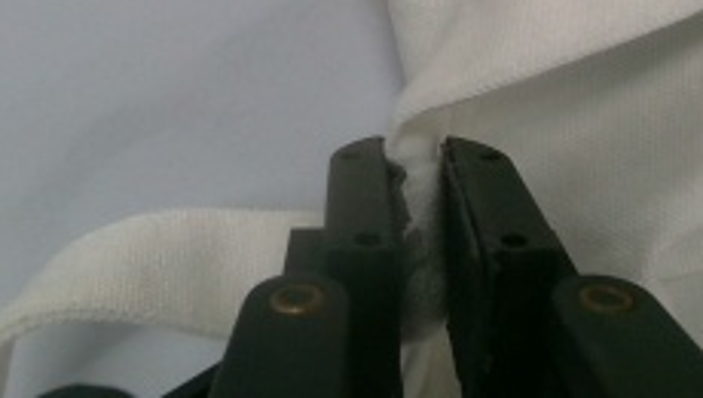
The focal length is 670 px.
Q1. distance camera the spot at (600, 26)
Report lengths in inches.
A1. About 3.5 inches.

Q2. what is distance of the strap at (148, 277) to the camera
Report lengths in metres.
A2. About 0.098 metres.

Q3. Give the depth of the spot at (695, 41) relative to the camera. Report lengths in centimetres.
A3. About 9.3 centimetres.

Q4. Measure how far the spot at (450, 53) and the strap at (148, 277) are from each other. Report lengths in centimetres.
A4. About 5.5 centimetres.

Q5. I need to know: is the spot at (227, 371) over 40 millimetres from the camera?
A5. Yes.

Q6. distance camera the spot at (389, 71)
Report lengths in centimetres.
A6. About 14.8 centimetres.

